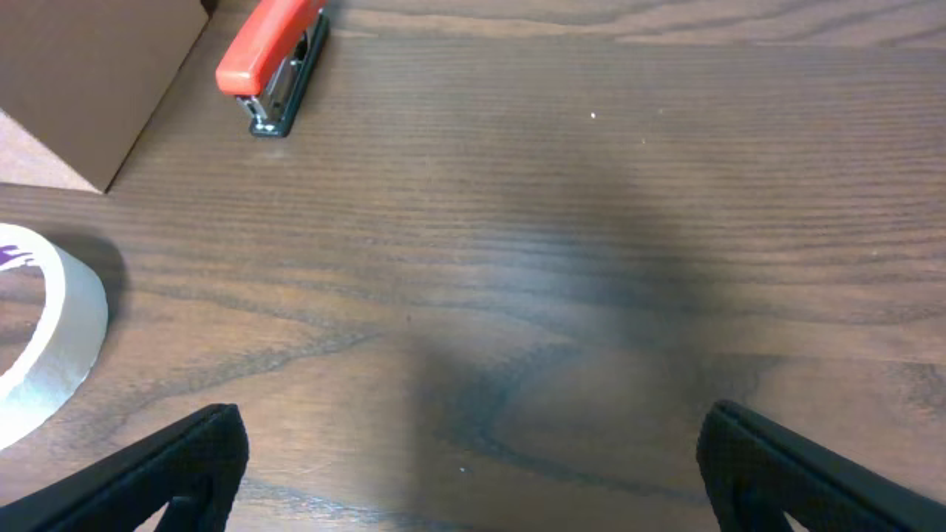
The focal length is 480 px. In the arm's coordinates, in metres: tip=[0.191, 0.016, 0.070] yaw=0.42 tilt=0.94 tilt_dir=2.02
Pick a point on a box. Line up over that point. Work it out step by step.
Box: at (93, 52)
Going straight down, the gripper lands at: (477, 479)
Gap right in the image ≈ -0.175 m
Gap up in the image ≈ 0.173 m
Image right, in the arm's axes = (cos(yaw), sin(yaw)) = (cos(0.42), sin(0.42)) = (0.913, 0.408)
Image up, in the arm's axes = (-sin(yaw), cos(yaw)) = (-0.408, 0.913)
Move = gap right · image right + gap up · image up = -0.175 · (0.913, 0.408) + 0.173 · (-0.408, 0.913) = (-0.230, 0.087) m
New position = tip + move = (0.191, 0.016) + (-0.230, 0.087) = (-0.039, 0.103) m
Distance to move = √((-0.230)² + 0.087²) = 0.246 m
Lined up before the move (within 0.02 m)? 0.246 ≥ 0.02, so no
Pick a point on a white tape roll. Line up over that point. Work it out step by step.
White tape roll: at (40, 382)
Going straight down, the gripper lands at: (477, 479)
Gap right in the image ≈ -0.159 m
Gap up in the image ≈ 0.029 m
Image right, in the arm's axes = (cos(yaw), sin(yaw)) = (cos(0.42), sin(0.42)) = (0.913, 0.408)
Image up, in the arm's axes = (-sin(yaw), cos(yaw)) = (-0.408, 0.913)
Move = gap right · image right + gap up · image up = -0.159 · (0.913, 0.408) + 0.029 · (-0.408, 0.913) = (-0.157, -0.038) m
New position = tip + move = (0.191, 0.016) + (-0.157, -0.038) = (0.034, -0.022) m
Distance to move = √((-0.157)² + (-0.038)²) = 0.162 m
Lined up before the move (within 0.02 m)? 0.162 ≥ 0.02, so no
